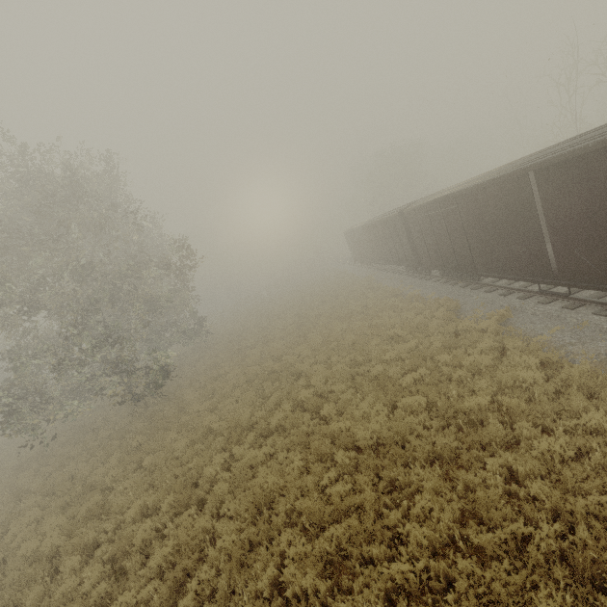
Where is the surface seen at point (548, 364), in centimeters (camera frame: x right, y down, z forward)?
(678, 169, 855)

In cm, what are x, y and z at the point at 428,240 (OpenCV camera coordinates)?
(670, -338, 1663)

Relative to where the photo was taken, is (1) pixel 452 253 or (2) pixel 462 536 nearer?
(2) pixel 462 536

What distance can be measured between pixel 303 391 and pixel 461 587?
806cm

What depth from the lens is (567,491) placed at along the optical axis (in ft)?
17.4

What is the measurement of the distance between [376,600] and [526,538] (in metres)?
2.69

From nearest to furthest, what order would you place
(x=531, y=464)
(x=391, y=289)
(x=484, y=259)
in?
1. (x=531, y=464)
2. (x=484, y=259)
3. (x=391, y=289)

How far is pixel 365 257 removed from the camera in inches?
1236

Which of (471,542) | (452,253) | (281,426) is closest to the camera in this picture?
(471,542)

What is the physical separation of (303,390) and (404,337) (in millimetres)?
5007

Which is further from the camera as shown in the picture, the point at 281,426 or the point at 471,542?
the point at 281,426

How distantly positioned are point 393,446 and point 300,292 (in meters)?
33.4

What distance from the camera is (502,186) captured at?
33.0 feet

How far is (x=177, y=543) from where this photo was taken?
7377mm

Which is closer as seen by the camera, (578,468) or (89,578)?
(578,468)

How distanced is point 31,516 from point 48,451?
8446mm

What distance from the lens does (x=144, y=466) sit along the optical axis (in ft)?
37.6

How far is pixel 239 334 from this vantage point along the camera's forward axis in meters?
28.0

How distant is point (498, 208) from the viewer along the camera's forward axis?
10.6 m

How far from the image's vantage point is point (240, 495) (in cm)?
828

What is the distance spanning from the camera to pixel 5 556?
9.87m
